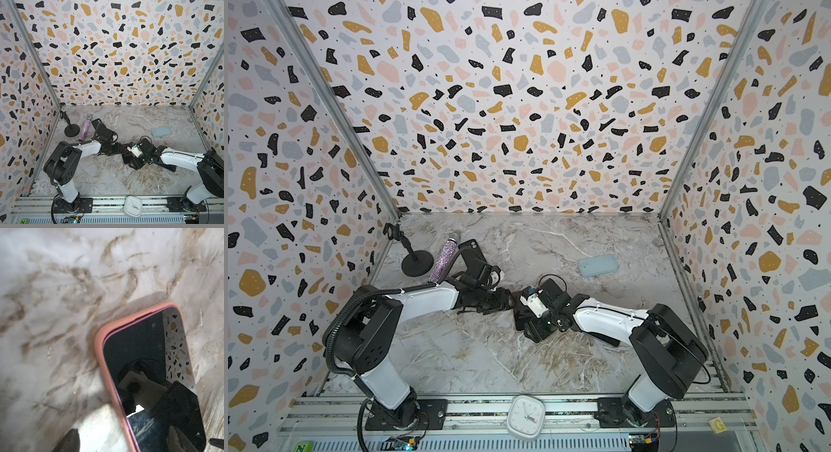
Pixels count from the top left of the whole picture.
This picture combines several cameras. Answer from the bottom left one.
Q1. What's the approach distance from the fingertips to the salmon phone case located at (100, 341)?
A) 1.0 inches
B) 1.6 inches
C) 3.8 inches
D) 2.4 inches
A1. A

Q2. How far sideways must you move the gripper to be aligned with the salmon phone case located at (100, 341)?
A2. left 0.5 inches

